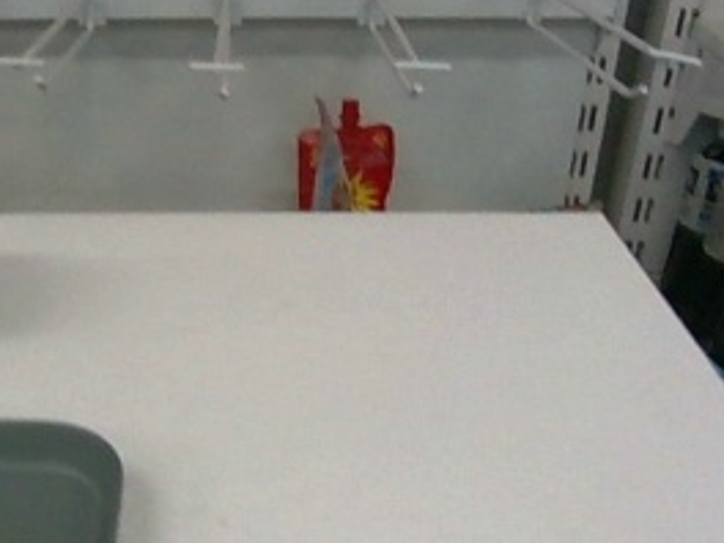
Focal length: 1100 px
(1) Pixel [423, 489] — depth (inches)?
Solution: Approx. 17.5 in
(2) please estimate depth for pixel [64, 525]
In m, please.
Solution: Approx. 0.396 m
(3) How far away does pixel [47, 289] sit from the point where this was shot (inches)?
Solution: Approx. 22.0 in
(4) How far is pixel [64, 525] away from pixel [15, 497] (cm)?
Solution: Approx. 2.7 cm
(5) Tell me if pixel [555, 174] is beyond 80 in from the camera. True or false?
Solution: False
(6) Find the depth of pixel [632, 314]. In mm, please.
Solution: Approx. 586 mm
